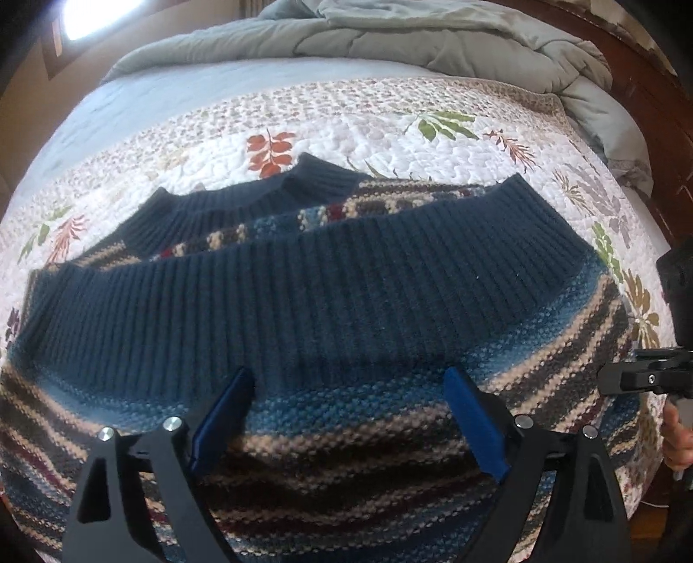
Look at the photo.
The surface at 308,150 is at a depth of 24.2 cm.
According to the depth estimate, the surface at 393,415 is 10.3 cm from the camera.
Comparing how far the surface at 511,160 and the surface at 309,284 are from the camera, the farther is the surface at 511,160.
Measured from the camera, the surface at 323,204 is 17.2 cm away.
